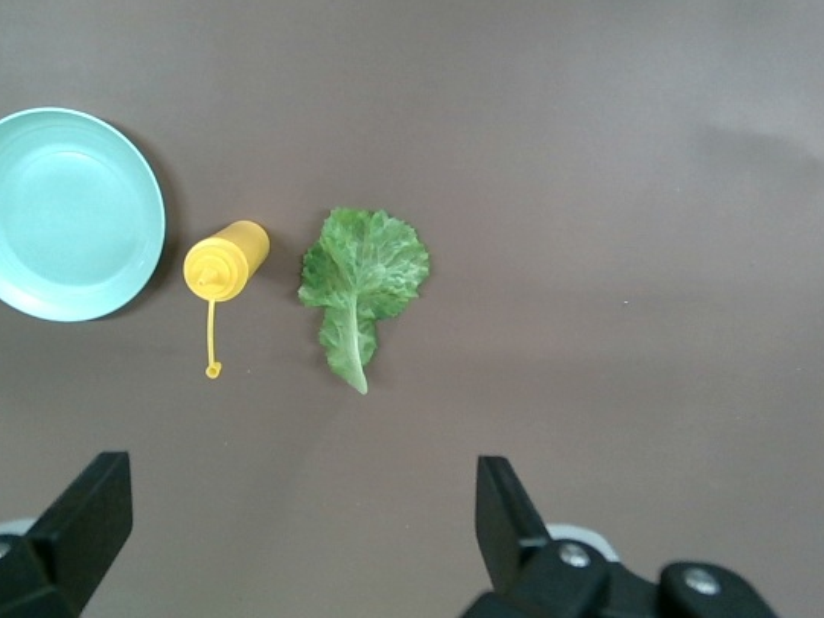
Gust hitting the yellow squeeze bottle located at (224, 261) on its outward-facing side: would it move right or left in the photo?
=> right
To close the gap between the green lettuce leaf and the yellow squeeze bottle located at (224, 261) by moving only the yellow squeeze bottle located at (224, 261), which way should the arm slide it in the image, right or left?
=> right
